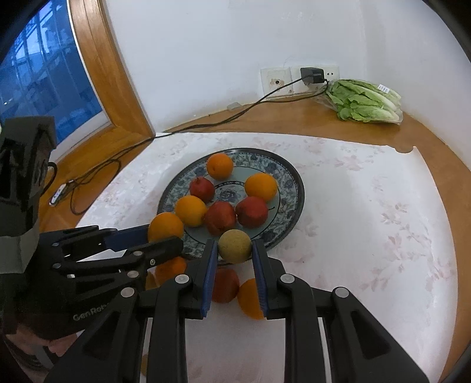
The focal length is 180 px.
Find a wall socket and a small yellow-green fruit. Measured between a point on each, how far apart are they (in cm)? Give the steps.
Wall socket: pixel (296, 73), depth ≈ 40.7 cm
Small yellow-green fruit: pixel (234, 245), depth ≈ 11.4 cm
Difference across the image ≈ 41.9 cm
Depth difference = 40.7 - 11.4 = 29.3 cm
Straight-line distance = √(difference across the image² + depth difference²) = √(41.9² + 29.3²) = 51.1 cm
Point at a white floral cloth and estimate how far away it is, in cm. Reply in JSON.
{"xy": [368, 206], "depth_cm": 17.0}
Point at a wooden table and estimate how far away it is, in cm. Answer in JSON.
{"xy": [294, 115], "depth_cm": 36.5}
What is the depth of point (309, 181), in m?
0.217
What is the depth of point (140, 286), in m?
0.079
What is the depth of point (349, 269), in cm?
13.4
